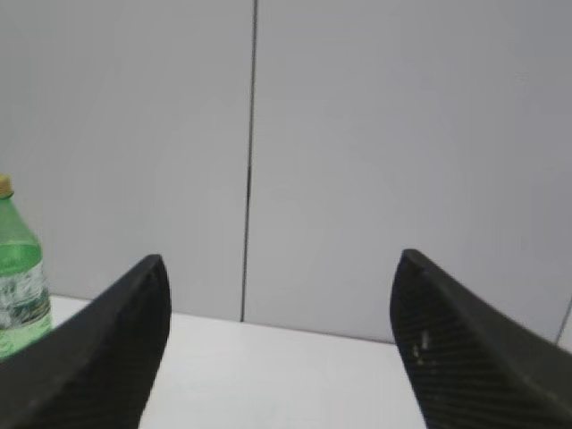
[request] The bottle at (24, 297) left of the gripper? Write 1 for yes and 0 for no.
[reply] 1
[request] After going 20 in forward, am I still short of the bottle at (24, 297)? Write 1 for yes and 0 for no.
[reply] 0
